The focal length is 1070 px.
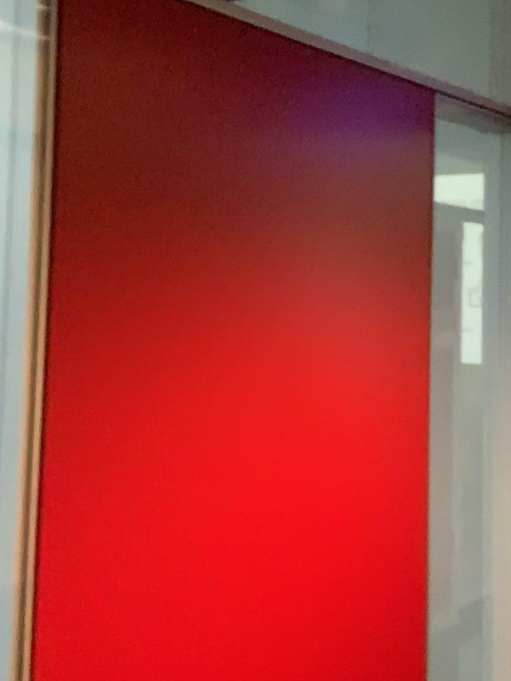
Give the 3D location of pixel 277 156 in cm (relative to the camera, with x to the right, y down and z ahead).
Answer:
(4, -31, 176)

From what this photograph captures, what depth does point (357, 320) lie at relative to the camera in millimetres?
1972

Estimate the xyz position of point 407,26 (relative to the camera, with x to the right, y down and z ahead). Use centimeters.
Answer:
(38, -79, 264)

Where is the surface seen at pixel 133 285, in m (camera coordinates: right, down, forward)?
(-0.17, -0.08, 1.50)

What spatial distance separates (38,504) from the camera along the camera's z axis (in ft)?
4.56

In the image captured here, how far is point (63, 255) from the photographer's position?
1.39m

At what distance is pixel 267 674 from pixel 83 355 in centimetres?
68

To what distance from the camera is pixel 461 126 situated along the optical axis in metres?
2.52

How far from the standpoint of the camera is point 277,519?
1815 millimetres

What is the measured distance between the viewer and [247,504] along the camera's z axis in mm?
1746

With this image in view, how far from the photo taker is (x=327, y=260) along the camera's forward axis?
189 cm

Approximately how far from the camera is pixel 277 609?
1.83 m

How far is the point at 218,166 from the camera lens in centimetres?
164
